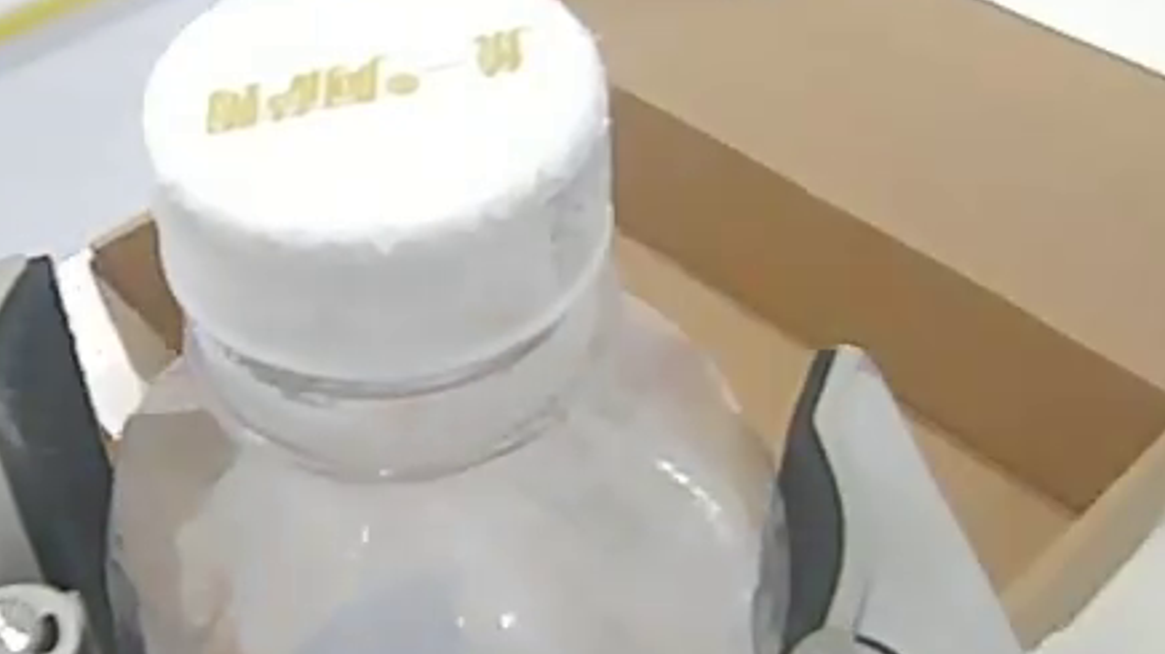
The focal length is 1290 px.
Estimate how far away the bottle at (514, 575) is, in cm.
11.0
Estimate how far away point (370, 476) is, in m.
0.098
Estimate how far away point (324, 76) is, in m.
0.093
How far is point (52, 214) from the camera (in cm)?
192.5
